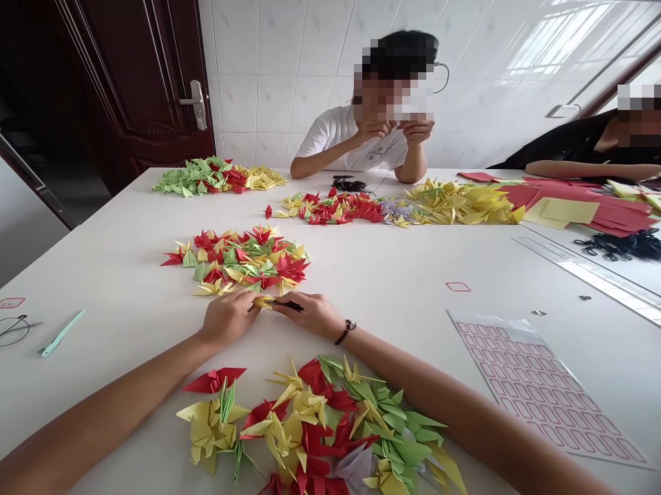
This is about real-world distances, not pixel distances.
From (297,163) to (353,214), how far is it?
0.419m

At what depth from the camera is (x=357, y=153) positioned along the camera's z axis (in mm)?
1023

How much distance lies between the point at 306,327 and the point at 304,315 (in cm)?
3.2

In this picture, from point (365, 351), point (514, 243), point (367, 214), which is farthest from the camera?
point (514, 243)

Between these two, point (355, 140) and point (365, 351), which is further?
point (355, 140)

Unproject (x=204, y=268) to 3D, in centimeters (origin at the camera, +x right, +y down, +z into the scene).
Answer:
(-23.1, 5.2, 36.0)

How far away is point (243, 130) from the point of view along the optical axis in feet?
5.090

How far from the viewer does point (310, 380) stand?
27.7 cm

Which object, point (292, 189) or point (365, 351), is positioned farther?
point (292, 189)

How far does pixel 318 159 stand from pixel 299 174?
9.9cm

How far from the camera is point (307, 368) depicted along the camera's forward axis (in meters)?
0.288

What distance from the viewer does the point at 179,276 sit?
0.359 m

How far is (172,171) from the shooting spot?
2.498 feet

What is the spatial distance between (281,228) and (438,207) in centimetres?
51.2

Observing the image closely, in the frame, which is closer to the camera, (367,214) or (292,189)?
(367,214)

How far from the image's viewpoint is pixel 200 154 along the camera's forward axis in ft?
4.934

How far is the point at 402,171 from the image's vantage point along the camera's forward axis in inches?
38.76

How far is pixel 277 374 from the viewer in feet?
0.880

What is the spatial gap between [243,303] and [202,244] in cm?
25.3

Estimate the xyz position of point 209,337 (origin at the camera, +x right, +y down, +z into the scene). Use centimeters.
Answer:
(-15.3, 15.8, 25.0)

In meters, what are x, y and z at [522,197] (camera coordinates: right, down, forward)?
(0.608, -0.223, 0.993)

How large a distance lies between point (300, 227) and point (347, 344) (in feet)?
1.270

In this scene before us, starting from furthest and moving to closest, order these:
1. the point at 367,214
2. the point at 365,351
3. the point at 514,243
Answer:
the point at 514,243
the point at 367,214
the point at 365,351
